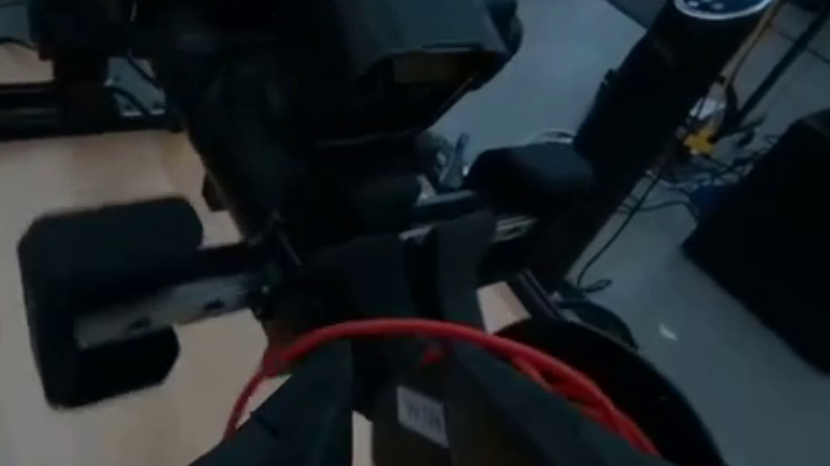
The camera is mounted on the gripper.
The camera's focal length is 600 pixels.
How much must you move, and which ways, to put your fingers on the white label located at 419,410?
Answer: 0.01 meters to the right, 0.04 meters down, 0.04 meters forward.
